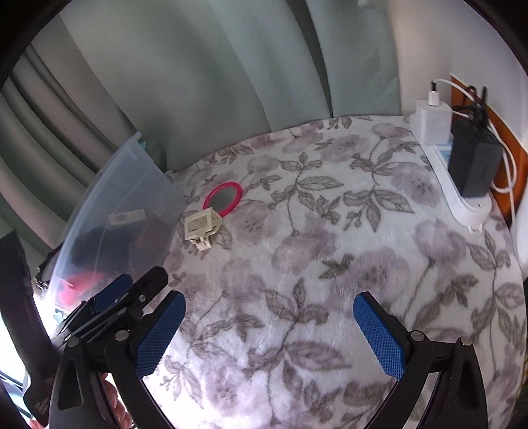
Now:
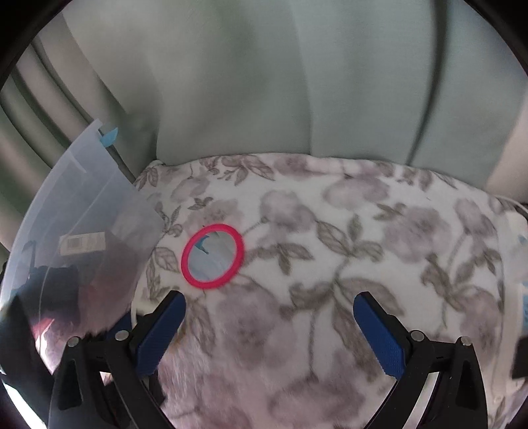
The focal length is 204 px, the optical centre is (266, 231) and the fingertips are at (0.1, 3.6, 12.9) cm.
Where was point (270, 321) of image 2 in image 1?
[263, 213]
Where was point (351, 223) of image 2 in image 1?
[301, 156]
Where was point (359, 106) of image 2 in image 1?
[285, 94]
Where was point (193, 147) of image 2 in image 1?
[197, 149]
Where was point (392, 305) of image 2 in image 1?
[334, 182]
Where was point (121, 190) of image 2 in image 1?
[155, 177]
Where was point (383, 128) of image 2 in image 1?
[304, 101]
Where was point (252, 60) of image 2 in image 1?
[224, 85]
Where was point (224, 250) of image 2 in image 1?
[229, 194]
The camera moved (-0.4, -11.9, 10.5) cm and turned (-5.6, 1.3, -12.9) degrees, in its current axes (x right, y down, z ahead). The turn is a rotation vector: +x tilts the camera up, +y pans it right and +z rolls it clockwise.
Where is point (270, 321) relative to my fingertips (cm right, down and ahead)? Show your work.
Match in image 1: (263, 213)
Lens distortion: small
Without the rotation = (263, 213) rotated by (5.6, -1.3, 12.9) degrees = (265, 192)
Shift in y = 192 - 321 = -129 px
Pixels from centre = 192 - 231 = -39 px
Depth = (focal length * move down - pixels from centre * move ahead) / shift = (204 * (-11.9) - (-39) * 10.5) / (-129) = (-2427.6 - (-409.5)) / (-129) = -2018.1 / (-129) = 15.6 cm
Right of the camera: about 0.3 cm
Down from the camera: about 7.4 cm
Offset = (right, down, depth) - fingertips = (0.3, 7.4, 15.6) - (0.1, 3.6, 12.9) = (0.2, 3.8, 2.7) cm
Would closing now pinch that exact spot? no
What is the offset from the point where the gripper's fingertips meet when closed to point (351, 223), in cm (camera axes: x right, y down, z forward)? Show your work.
Match in image 1: (301, 156)
Lens distortion: too large to triangulate
Estimated depth: about 17.2 cm
Right of the camera: about 7.6 cm
Down from the camera: about -0.8 cm
Offset = (right, down, depth) - fingertips = (7.6, -0.8, 17.2) - (0.1, 3.6, 12.9) = (7.5, -4.4, 4.3) cm
Would closing now pinch that exact spot? no
